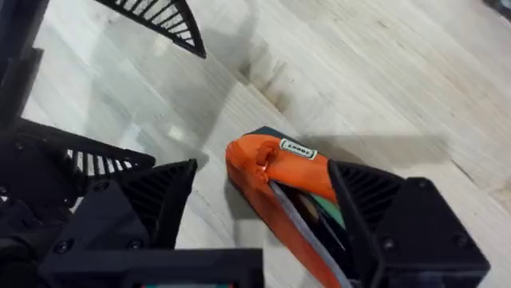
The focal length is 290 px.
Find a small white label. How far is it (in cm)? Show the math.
Location: (290, 146)
Edges: (280, 143), (316, 155)
Size in pixels = √((316 − 280)² + (155 − 143)²) = 38 px
Physical size ≈ 3.7 cm
Depth = focal length × physical size ÷ size in pixels = 290 × 3.7 ÷ 38 = 28.2 cm
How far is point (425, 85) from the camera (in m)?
0.31
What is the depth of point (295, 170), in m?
0.24
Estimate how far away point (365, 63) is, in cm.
32.2
